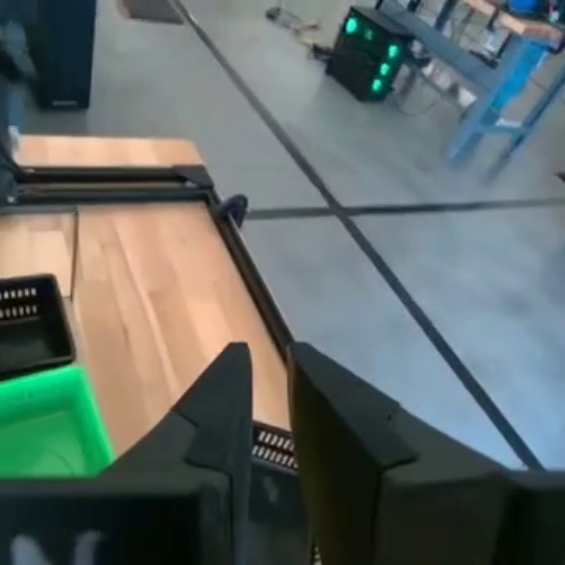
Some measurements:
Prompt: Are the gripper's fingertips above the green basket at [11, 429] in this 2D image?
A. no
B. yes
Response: B. yes

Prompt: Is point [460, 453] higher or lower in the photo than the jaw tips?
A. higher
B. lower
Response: B. lower

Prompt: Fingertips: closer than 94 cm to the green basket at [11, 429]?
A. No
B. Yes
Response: B. Yes

